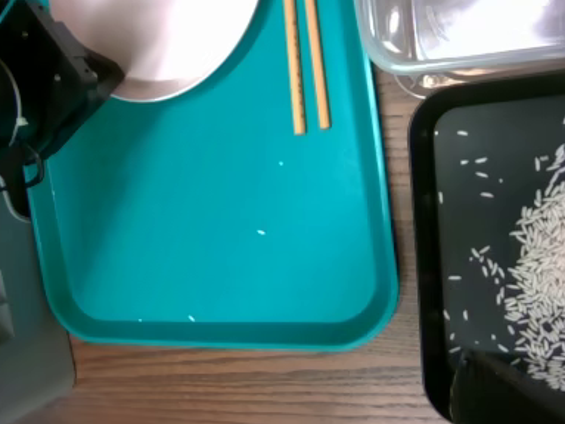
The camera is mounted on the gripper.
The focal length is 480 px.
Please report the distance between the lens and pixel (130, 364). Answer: 407 mm
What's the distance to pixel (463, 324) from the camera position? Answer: 305 mm
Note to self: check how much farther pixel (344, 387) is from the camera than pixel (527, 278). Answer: 52 mm
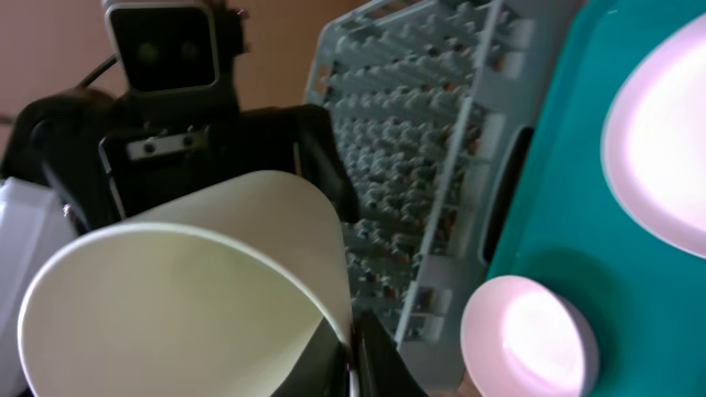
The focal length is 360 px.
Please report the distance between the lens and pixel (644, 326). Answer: 273 mm
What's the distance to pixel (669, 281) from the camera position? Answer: 266 mm
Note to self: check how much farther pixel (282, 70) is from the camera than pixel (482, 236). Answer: 478 mm
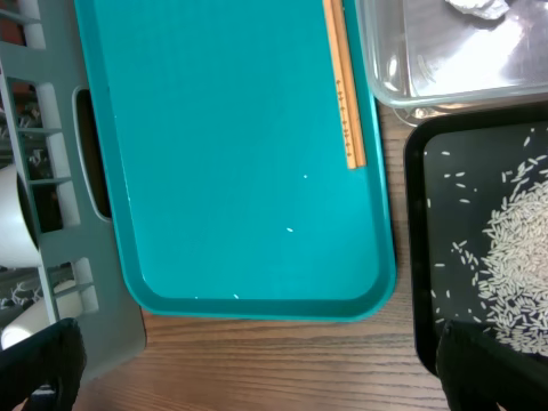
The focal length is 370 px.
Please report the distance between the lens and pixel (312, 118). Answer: 320 mm
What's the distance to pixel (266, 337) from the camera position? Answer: 372 mm
